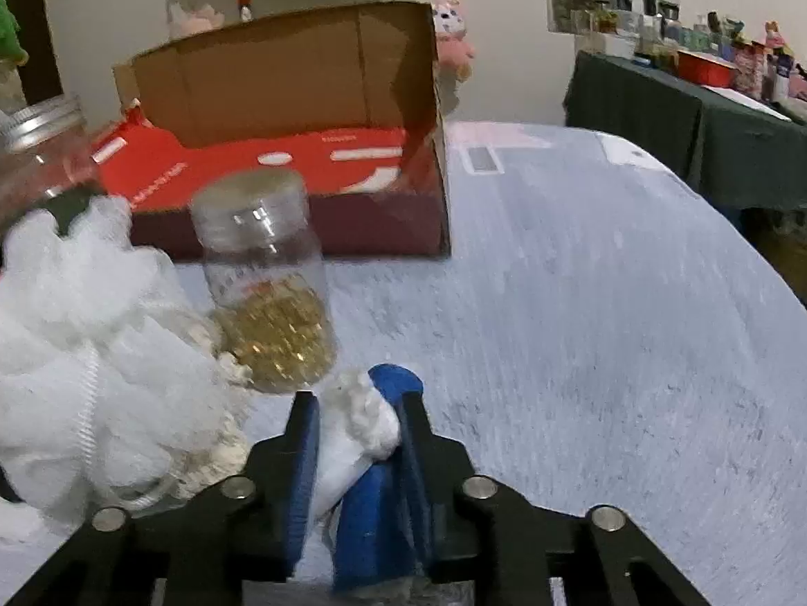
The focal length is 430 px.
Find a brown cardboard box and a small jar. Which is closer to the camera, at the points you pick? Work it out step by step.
Brown cardboard box: at (351, 65), depth ≈ 39.7 cm
Small jar: at (263, 259), depth ≈ 13.5 cm
Comparison: 13.5 < 39.7
Closer to the camera: small jar
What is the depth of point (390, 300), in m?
0.203
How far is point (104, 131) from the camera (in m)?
0.392
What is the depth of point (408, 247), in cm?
22.3
